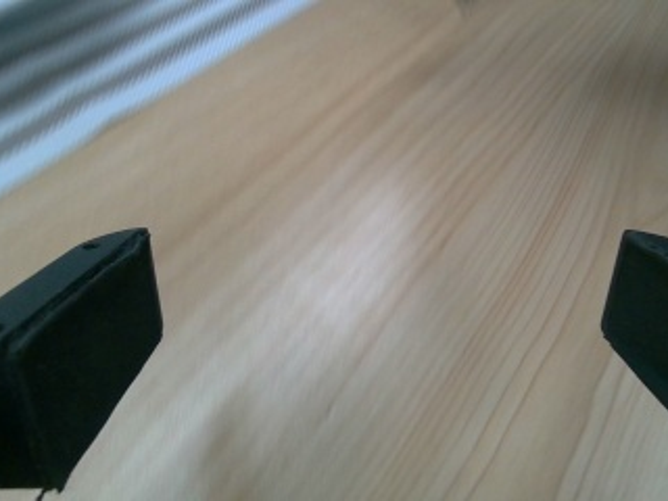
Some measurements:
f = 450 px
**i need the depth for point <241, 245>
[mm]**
164 mm

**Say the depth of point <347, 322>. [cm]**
15.0 cm

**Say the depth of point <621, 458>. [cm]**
13.2 cm

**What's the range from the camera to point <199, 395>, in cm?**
13.6 cm

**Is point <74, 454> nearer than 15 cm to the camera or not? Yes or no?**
yes

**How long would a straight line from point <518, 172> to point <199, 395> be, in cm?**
15.1 cm

